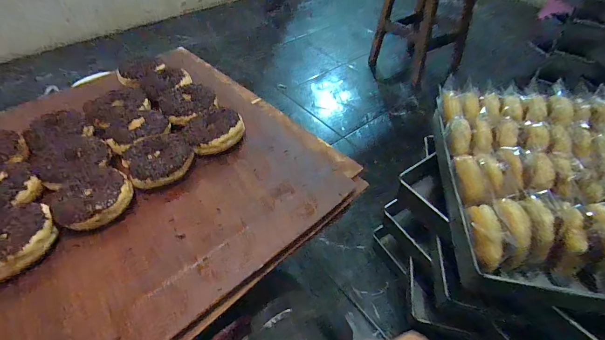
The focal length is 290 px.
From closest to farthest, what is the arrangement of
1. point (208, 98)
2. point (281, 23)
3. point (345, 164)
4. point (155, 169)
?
point (155, 169), point (345, 164), point (208, 98), point (281, 23)

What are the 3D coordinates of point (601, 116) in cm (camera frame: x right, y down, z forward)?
(54.0, -9.7, 51.9)

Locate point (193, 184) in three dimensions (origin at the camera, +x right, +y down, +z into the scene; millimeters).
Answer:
(-155, 21, 409)

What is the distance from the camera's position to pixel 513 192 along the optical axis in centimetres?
39.6

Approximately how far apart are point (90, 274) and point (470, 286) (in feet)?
1.906

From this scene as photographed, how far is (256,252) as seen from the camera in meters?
0.342

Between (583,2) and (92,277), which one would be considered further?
(583,2)

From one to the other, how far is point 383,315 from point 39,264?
25.54 inches

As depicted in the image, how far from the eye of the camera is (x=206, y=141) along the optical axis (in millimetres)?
430

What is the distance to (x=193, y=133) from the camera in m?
0.442

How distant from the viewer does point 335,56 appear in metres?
1.636

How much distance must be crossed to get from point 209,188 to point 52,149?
25.0 centimetres

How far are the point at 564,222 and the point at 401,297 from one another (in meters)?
0.423

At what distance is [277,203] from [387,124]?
888 mm

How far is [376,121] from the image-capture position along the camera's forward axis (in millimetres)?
1180

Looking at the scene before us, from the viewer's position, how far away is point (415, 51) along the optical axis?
1466mm

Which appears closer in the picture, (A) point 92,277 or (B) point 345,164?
(A) point 92,277

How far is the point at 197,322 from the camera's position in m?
0.298

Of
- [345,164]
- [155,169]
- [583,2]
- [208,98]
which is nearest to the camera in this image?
[155,169]

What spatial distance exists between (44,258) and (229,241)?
217mm

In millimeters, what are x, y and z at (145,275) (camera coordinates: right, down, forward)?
(-179, 120, 326)

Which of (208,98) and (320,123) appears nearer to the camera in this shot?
(208,98)
